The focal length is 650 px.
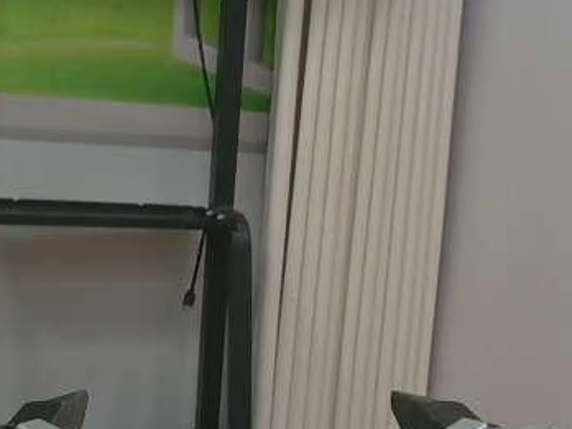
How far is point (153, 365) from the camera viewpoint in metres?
1.322

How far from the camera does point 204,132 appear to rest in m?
1.308

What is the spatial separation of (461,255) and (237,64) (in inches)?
23.18

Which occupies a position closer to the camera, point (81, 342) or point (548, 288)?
point (548, 288)

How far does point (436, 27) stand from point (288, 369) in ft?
2.359

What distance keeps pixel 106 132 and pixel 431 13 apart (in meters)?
0.662

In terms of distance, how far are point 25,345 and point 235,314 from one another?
461 millimetres

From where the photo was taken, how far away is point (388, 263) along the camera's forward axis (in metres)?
1.318

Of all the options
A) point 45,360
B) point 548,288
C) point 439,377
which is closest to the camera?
point 548,288

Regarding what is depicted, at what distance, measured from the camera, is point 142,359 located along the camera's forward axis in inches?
51.66

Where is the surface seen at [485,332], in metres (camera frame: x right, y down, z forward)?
(0.380, 0.229, 1.272)

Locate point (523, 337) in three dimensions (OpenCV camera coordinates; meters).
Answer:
(0.418, 0.221, 1.182)

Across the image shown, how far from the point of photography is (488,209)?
127.5cm

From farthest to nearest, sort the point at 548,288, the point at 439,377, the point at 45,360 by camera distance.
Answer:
the point at 439,377 > the point at 45,360 > the point at 548,288

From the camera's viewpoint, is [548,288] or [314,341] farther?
[314,341]

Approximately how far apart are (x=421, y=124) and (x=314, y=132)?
0.731 ft

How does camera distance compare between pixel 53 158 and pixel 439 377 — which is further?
pixel 439 377

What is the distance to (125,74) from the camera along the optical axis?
123.7 centimetres

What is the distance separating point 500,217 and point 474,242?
0.086m

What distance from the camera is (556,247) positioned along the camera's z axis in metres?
1.121

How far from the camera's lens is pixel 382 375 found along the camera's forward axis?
134.4 centimetres

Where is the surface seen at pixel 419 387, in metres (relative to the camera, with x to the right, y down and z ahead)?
(0.281, 0.367, 1.382)

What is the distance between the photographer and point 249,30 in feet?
4.287
